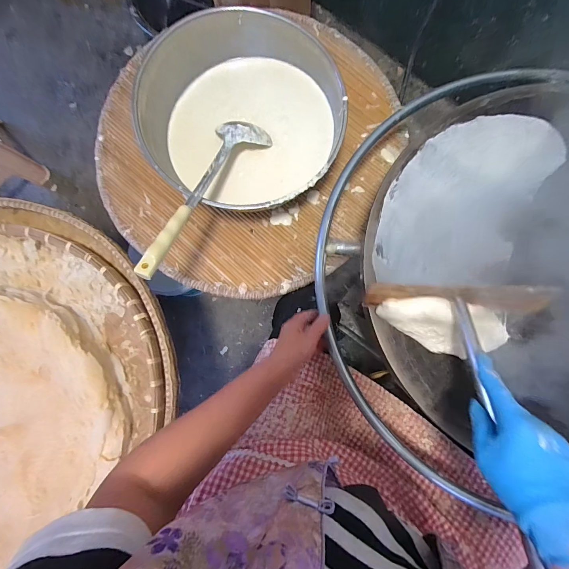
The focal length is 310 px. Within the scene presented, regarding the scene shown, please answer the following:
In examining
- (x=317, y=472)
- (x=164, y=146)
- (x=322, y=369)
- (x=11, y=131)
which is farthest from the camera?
(x=11, y=131)

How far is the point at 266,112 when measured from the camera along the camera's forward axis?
58.8 centimetres

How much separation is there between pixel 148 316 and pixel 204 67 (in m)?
0.473

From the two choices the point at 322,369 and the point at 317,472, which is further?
the point at 322,369

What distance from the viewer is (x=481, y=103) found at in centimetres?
58.3

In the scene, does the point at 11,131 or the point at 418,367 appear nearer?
the point at 418,367

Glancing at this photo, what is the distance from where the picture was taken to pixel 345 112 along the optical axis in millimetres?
531

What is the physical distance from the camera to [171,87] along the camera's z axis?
0.560m

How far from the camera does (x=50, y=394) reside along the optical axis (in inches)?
22.64

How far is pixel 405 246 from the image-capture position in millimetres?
451

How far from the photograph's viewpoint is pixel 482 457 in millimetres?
287

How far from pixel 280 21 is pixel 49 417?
2.714 ft

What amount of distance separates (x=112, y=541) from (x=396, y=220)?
1.572 ft

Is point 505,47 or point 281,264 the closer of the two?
point 281,264

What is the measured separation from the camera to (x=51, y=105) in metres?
1.107

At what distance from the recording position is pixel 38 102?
1105 mm

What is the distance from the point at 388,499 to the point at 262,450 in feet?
0.674

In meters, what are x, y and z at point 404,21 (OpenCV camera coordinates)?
(0.389, -0.848, 1.008)

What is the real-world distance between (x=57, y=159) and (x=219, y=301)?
74.5 centimetres

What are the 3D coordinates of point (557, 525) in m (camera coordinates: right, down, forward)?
(0.217, 0.192, 0.231)

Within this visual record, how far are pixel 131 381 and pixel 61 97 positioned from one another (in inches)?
43.14

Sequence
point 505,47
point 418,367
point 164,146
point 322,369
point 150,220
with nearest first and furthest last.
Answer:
point 418,367 → point 322,369 → point 164,146 → point 150,220 → point 505,47

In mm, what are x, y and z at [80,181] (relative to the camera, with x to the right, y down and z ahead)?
(-708, -356, 1103)
